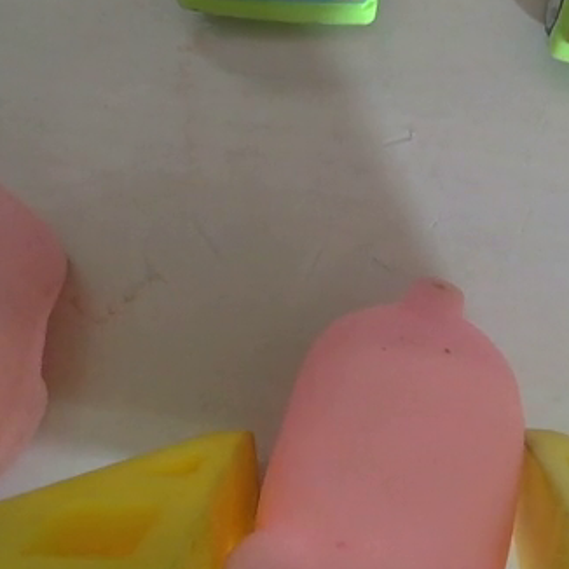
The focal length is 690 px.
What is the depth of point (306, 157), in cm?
10.5
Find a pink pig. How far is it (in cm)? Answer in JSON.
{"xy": [383, 536], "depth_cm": 7.1}
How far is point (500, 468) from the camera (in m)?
0.077
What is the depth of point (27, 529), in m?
0.065
